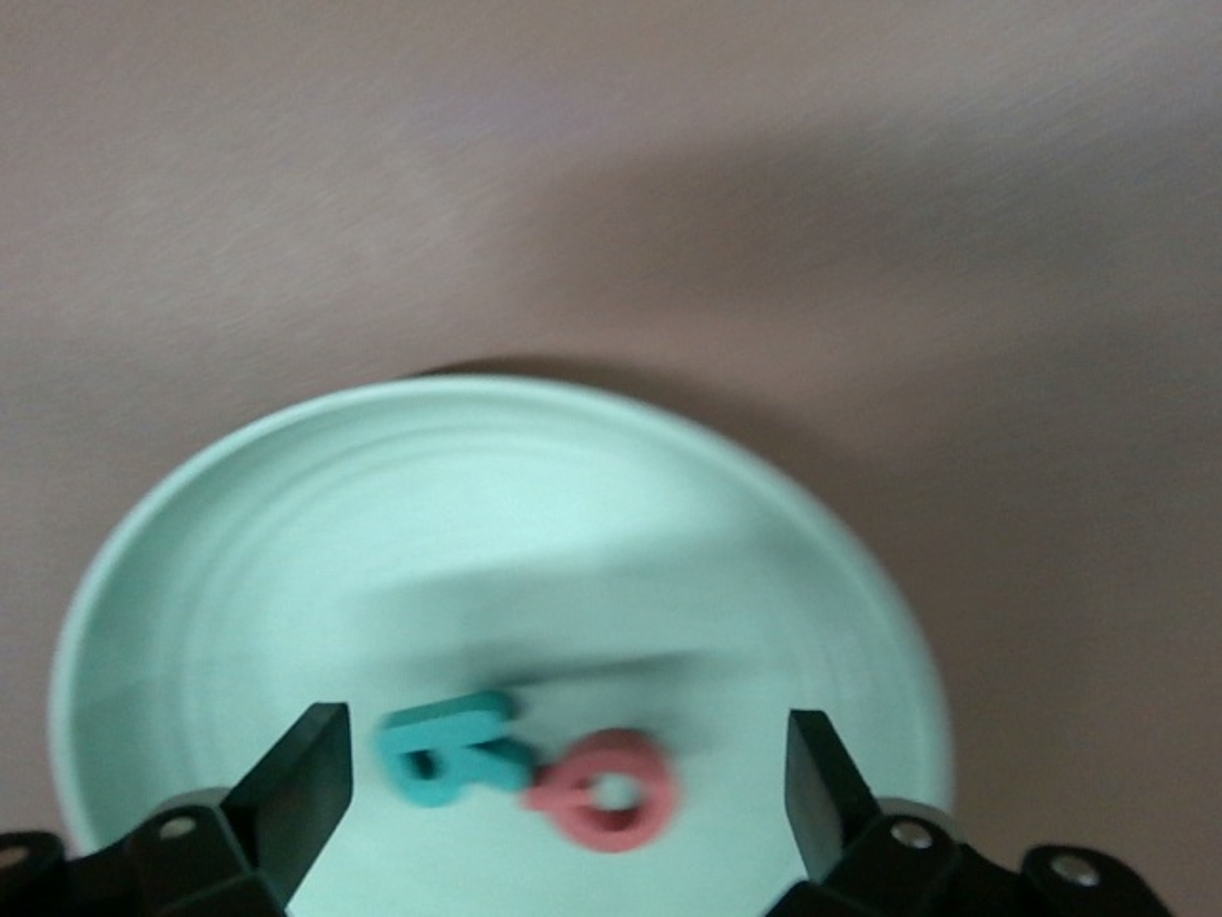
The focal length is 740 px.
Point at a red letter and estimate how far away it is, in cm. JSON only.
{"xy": [608, 784], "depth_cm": 19.2}
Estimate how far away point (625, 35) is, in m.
0.14
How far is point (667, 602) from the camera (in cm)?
17.7
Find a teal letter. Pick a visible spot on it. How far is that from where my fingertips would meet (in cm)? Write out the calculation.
Where the fingertips would meet: at (570, 746), depth ≈ 16.4 cm
Teal letter: at (453, 751), depth ≈ 18.3 cm
Forward = object depth - fingertip depth = 18.3 - 16.4 = 1.9 cm
Right of the fingertips ≈ -3.0 cm
Down from the fingertips ≈ 0.8 cm
Distance = sqrt(forward^2 + right^2 + down^2) = sqrt(1.9^2 + (-3.0)^2 + 0.8^2) = 3.6 cm
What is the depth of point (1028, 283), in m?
0.16
